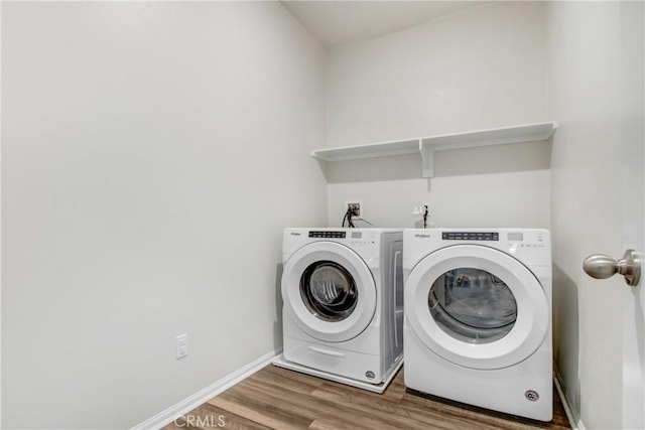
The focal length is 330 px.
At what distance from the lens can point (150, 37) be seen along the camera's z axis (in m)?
1.39

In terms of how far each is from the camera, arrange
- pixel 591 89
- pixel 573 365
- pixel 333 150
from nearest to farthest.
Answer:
pixel 591 89
pixel 573 365
pixel 333 150

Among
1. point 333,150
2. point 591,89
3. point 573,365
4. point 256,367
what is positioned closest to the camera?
point 591,89

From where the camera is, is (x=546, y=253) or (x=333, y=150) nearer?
(x=546, y=253)

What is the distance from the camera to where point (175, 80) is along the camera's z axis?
150cm

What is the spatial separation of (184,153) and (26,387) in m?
1.00

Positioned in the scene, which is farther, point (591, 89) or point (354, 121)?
point (354, 121)

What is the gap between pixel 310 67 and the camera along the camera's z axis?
8.46ft

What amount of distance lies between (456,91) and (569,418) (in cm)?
196

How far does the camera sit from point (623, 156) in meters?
0.60

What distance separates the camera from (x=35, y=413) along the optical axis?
1047mm

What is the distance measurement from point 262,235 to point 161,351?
81 cm

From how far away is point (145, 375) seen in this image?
4.45ft

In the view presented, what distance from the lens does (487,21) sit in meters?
2.23

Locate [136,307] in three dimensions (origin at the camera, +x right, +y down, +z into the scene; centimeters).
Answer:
(-74, 37, 133)

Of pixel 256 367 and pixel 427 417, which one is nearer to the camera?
pixel 427 417

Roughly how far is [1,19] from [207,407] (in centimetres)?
162

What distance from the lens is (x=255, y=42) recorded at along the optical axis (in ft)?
6.54

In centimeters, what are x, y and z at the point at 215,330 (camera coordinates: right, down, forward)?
(-54, 58, 167)

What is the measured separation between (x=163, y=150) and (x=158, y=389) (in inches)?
40.1

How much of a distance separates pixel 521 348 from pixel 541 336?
92mm

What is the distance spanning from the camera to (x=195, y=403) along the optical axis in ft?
5.06

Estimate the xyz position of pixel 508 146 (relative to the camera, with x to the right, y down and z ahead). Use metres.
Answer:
(1.22, -0.45, 2.17)
